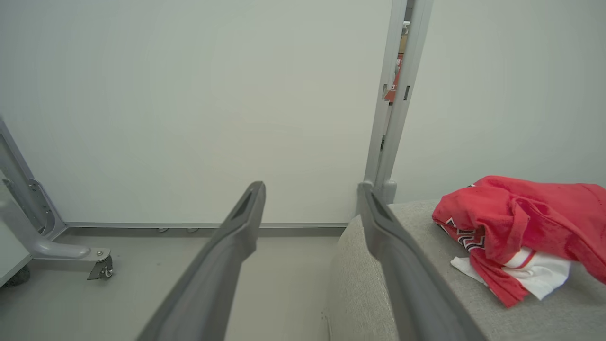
Say how far point x=434, y=43 is from point x=207, y=143.
Options: 122.7 centimeters | 59.4 centimeters

59.4 centimeters

Does point x=207, y=143 or point x=266, y=231 sit farther from the camera?
Options: point x=266, y=231 | point x=207, y=143

point x=266, y=231

Find the depth of point x=161, y=81.
Options: 53.6 centimeters | 80.1 centimeters | 119.6 centimeters

53.6 centimeters

the depth at point x=145, y=241?
Options: 75.3 centimeters | 47.5 centimeters

75.3 centimeters

does point x=129, y=31 exceed 22 centimeters in distance from the camera
Options: Yes | No

Yes

Depth to point x=515, y=62, please.
Options: 24.5 centimeters | 53.1 centimeters

53.1 centimeters

How far apart, point to point, are point x=266, y=231 and point x=161, y=81?
Options: 24.7 centimeters | 12.3 centimeters | 49.8 centimeters

49.8 centimeters

